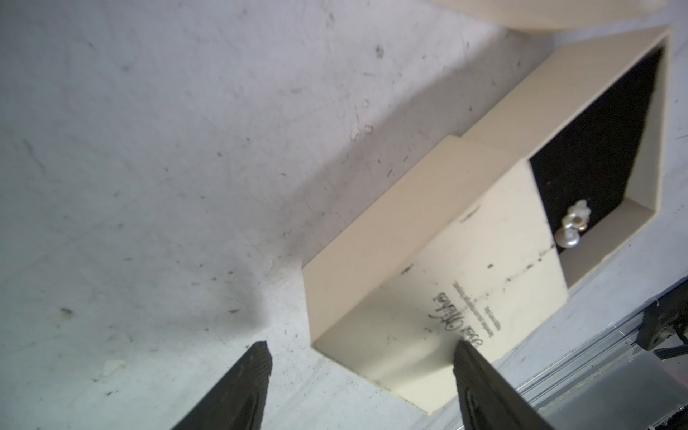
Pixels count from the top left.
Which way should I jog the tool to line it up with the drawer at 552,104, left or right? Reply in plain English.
To reach the drawer at 552,104, the hand has to go right.

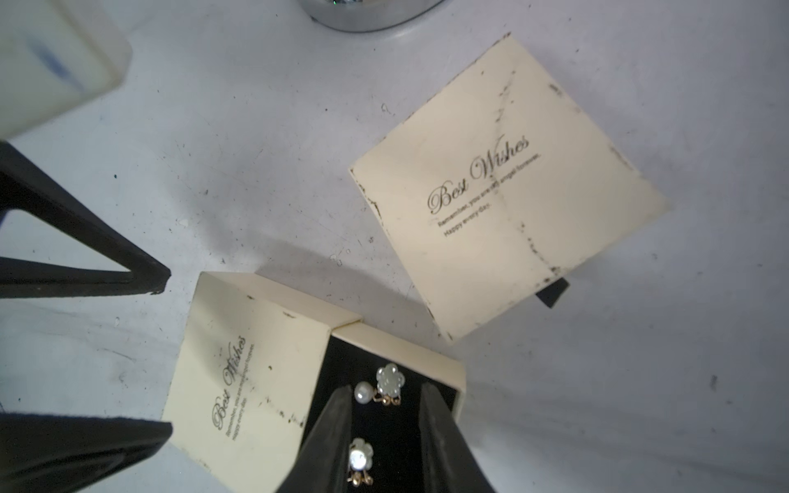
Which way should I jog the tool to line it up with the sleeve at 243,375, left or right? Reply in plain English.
To reach the sleeve at 243,375, the hand has to go left.

